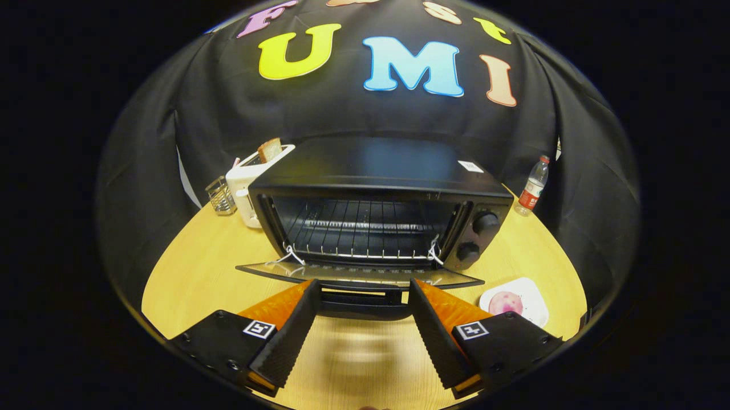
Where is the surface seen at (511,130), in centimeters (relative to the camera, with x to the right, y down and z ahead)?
(59.3, -37.3, 52.4)

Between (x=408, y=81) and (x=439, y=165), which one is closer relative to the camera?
(x=439, y=165)

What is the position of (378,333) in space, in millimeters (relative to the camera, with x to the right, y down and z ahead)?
(12, 207, 199)

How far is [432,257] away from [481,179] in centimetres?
14.9

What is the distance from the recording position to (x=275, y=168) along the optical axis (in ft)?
0.738

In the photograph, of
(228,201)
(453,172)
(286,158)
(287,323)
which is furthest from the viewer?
(228,201)

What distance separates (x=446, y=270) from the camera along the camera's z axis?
26.9 centimetres

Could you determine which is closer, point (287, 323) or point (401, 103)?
point (287, 323)

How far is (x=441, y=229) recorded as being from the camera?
0.254 meters

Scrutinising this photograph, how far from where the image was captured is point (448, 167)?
0.227 m

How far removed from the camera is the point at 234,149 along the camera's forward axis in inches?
21.36

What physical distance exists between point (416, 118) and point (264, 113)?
531mm

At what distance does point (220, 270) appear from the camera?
0.277 m

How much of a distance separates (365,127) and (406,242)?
1.467 ft

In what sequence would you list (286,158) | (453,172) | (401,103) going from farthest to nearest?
(401,103) → (286,158) → (453,172)

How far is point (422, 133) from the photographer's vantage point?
0.566 meters

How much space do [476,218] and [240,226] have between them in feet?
1.727

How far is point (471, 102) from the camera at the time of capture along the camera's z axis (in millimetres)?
479

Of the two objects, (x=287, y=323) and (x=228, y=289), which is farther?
(x=228, y=289)

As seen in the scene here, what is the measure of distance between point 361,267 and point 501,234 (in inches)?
14.72

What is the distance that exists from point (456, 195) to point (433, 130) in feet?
1.619

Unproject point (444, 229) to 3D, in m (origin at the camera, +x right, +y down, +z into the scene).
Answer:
(0.104, 0.035, 0.241)

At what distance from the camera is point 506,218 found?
0.438 metres
